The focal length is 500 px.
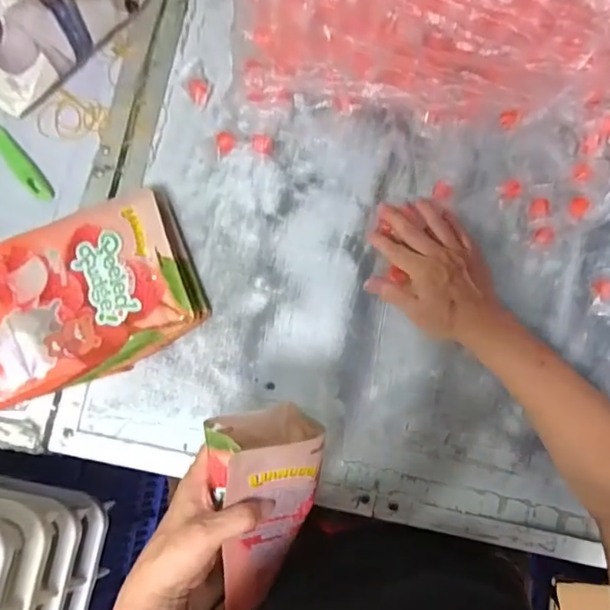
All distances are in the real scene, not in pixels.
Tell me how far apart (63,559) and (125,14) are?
2.162 ft

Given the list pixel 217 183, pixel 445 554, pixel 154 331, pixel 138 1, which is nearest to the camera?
pixel 445 554

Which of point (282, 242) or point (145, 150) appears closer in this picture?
point (282, 242)

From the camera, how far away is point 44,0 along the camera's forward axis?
615 millimetres

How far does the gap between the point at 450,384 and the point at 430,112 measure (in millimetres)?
304

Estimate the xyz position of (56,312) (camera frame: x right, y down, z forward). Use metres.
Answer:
(-0.250, 0.018, 0.599)

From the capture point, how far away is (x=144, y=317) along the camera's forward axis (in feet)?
1.872

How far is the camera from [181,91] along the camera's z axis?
2.227 ft

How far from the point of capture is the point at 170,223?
60.5 cm

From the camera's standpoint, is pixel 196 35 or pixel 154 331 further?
pixel 196 35

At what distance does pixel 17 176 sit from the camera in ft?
2.244

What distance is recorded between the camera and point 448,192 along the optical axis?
0.559 metres

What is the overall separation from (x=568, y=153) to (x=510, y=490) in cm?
38.1

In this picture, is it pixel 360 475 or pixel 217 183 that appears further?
pixel 217 183

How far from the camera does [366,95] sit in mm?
577

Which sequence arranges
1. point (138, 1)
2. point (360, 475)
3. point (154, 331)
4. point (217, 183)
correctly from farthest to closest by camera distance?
point (138, 1)
point (217, 183)
point (154, 331)
point (360, 475)

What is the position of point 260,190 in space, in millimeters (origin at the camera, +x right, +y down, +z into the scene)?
(-42, -122, 629)

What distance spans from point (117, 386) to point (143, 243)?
0.157m

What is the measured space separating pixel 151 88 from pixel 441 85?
34.0 cm

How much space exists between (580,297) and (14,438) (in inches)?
25.13

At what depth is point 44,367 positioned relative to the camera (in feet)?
1.956

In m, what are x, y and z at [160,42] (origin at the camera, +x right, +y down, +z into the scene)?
(-0.153, -0.294, 0.702)

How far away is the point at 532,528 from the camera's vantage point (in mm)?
456
